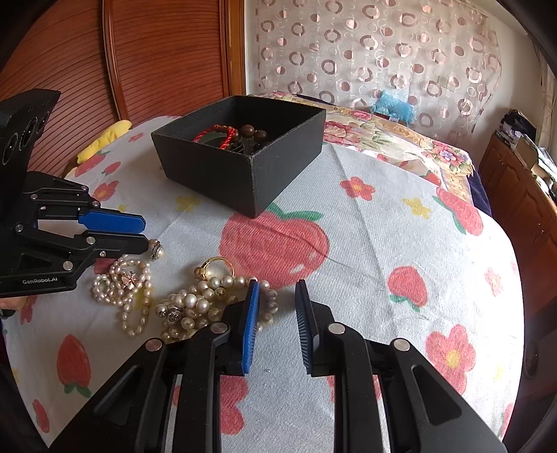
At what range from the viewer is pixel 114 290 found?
0.121 metres

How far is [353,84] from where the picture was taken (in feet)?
4.822

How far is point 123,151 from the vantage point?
0.894ft

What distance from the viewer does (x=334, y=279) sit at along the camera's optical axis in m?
0.135

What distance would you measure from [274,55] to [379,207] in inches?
86.30

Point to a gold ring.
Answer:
(218, 267)

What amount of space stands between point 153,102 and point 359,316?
3.569ft

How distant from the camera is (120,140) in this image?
309 millimetres

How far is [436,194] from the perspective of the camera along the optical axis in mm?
196

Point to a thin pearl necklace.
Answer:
(125,289)

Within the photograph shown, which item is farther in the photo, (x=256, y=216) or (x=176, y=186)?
(x=176, y=186)

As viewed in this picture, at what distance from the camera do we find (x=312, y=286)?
132 mm

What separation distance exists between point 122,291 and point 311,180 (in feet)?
0.622

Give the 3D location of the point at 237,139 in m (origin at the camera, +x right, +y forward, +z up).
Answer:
(-0.037, 0.186, 0.089)

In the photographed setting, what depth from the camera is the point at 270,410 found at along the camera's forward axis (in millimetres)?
84

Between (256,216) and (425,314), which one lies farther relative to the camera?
(256,216)

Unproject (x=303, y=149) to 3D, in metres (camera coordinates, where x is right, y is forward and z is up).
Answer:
(0.024, 0.184, 0.078)

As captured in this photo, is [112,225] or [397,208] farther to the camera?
[397,208]

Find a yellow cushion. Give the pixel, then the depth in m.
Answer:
(104,138), 0.435 m

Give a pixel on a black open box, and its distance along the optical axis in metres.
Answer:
(244,164), 0.130 metres

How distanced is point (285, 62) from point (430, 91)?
4.398ft

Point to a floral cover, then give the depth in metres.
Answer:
(383, 129), 0.962 metres
